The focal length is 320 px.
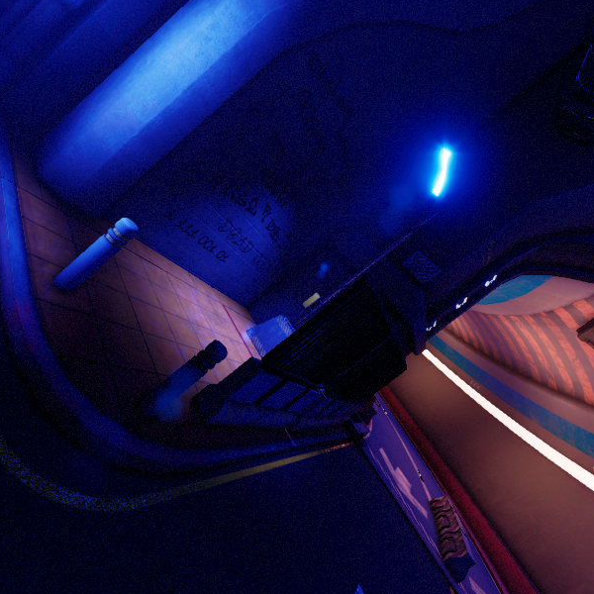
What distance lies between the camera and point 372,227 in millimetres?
10199

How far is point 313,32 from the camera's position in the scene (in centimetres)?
505

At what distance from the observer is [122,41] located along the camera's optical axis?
5.34 meters

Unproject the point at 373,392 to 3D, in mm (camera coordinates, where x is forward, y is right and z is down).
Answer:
(10522, 2521, 3155)

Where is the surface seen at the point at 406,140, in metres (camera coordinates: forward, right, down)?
(8.59, 2.93, -4.23)

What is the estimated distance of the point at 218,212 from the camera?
696 cm

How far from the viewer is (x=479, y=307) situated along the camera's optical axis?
914 inches

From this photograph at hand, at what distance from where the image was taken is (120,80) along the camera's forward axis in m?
4.80

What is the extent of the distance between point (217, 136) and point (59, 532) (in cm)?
580

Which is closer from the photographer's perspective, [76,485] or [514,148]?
[76,485]

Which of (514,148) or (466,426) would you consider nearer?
(514,148)

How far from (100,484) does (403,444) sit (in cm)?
2575

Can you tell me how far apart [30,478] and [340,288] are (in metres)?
7.09

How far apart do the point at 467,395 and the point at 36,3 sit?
4004cm

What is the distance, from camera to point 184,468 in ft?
11.0

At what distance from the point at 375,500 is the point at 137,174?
379 inches

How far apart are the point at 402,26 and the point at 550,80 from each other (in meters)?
6.83

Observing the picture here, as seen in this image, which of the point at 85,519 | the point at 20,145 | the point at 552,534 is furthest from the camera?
the point at 552,534

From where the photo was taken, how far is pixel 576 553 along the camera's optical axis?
57.2 ft

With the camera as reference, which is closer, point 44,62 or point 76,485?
point 76,485

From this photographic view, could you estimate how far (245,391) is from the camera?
4.16 metres

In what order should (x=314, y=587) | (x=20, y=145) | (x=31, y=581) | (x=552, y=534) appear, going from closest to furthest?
(x=31, y=581), (x=314, y=587), (x=20, y=145), (x=552, y=534)

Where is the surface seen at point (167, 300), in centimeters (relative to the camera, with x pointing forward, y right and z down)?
(564, -232, 6)
